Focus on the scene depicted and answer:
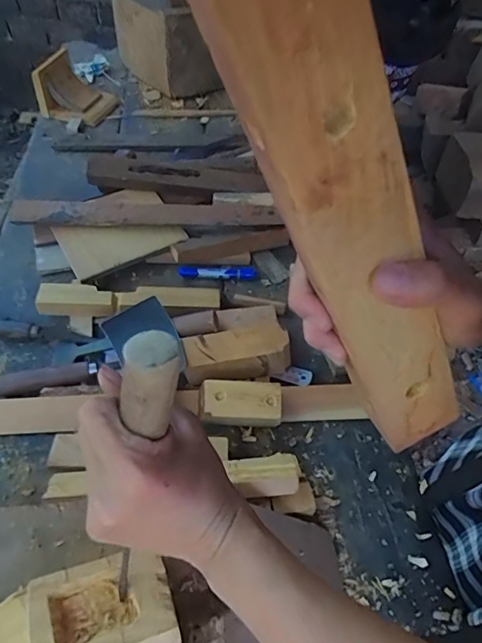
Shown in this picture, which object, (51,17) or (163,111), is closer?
(163,111)

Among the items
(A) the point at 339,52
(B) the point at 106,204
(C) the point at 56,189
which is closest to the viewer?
(A) the point at 339,52

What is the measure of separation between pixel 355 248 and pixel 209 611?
342 mm

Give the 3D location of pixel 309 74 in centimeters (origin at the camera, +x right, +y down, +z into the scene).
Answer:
(2.4, -8.7, 16.9)

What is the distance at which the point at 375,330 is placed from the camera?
0.838 ft

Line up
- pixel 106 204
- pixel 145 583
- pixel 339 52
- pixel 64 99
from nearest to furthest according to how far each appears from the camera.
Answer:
pixel 339 52 → pixel 145 583 → pixel 106 204 → pixel 64 99

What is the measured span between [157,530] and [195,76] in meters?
1.174

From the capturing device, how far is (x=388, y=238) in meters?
0.224

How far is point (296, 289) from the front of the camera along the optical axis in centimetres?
27.1

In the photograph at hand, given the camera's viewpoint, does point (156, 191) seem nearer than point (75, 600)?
No

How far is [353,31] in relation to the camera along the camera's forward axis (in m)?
0.166

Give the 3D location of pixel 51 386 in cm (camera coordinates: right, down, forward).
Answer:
(-27.0, 9.2, 68.5)

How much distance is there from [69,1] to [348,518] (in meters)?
1.970

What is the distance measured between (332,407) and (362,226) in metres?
0.511

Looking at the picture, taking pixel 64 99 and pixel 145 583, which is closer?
pixel 145 583

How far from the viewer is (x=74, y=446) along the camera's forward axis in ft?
2.006

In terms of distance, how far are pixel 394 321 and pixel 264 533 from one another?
14.0 cm

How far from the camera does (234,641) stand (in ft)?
1.277

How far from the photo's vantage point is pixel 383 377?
0.280 meters

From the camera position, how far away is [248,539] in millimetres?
277

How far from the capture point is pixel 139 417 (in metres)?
0.252

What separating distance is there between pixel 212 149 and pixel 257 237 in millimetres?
338

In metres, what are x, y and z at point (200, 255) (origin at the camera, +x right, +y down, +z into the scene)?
(-0.070, -0.115, 0.842)
